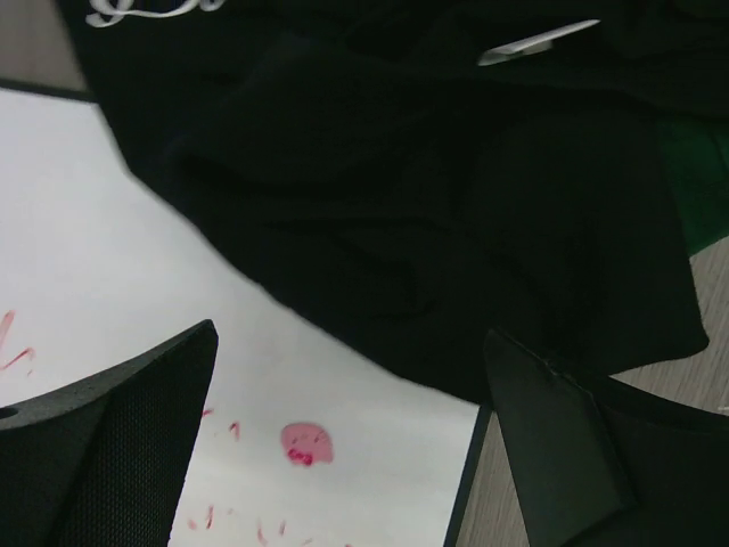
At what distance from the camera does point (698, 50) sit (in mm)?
156

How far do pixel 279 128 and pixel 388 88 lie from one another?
0.151 ft

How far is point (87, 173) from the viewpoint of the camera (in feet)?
0.756

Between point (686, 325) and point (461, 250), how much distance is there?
0.295ft

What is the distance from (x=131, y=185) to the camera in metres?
0.225

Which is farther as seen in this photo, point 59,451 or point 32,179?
point 32,179

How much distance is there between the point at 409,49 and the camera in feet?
0.569

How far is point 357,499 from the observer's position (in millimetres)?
232

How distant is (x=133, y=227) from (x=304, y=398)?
0.409ft

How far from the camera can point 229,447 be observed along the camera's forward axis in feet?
0.804

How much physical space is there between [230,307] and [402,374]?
92mm

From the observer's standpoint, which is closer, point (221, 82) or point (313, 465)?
point (221, 82)

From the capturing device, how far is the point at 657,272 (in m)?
0.170

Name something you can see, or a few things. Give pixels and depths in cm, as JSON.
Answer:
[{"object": "white board", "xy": [114, 228], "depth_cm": 23.3}, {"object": "black t-shirt", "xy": [432, 205], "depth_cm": 18.7}]

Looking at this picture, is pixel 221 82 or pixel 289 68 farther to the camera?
pixel 221 82

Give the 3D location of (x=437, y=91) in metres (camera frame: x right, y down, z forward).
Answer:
(0.027, -0.070, 0.169)

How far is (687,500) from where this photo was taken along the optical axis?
6.2 cm

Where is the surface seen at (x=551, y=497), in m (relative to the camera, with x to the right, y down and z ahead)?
(0.042, 0.050, 0.100)
